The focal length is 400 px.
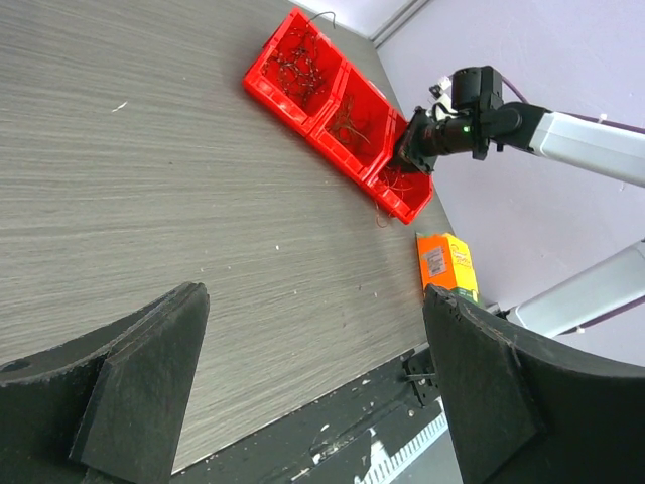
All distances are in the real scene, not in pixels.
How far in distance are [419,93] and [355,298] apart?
0.63m

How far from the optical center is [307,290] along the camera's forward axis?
0.52 meters

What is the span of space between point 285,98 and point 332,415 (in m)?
0.43

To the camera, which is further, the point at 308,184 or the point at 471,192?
the point at 471,192

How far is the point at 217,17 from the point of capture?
0.61 metres

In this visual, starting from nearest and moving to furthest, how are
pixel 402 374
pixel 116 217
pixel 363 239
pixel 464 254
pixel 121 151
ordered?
pixel 116 217 → pixel 121 151 → pixel 402 374 → pixel 363 239 → pixel 464 254

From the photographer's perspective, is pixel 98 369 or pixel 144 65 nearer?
pixel 98 369

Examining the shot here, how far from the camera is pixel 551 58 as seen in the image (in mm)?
776

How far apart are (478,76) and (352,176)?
23.8cm

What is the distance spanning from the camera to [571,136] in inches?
19.59

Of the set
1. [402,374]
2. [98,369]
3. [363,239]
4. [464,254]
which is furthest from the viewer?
[464,254]

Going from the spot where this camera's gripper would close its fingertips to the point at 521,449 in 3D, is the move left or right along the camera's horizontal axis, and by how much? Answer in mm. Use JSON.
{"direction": "right", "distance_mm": 43}

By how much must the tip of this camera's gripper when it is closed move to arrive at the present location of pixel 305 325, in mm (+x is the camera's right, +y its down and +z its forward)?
(-18, 82, 341)

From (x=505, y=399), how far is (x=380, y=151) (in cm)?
59.3

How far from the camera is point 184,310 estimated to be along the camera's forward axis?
0.12m

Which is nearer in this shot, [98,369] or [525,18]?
[98,369]

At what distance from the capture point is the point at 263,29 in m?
0.68

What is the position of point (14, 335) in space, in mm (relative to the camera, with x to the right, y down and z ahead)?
(-233, 69, 295)

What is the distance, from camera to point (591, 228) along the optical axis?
757mm

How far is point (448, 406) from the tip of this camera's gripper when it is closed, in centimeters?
6.0

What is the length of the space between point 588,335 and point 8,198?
0.94 m

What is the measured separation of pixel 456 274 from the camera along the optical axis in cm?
66.2

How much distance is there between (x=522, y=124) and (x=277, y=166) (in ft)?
1.11

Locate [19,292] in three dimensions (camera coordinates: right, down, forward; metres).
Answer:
(-0.239, 0.038, 0.307)

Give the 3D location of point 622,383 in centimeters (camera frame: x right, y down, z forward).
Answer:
(4.1, 1.9, 5.4)

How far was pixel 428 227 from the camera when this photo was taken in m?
0.81

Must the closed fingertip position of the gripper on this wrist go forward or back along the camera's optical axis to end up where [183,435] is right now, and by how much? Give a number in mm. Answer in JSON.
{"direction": "forward", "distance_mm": 199}
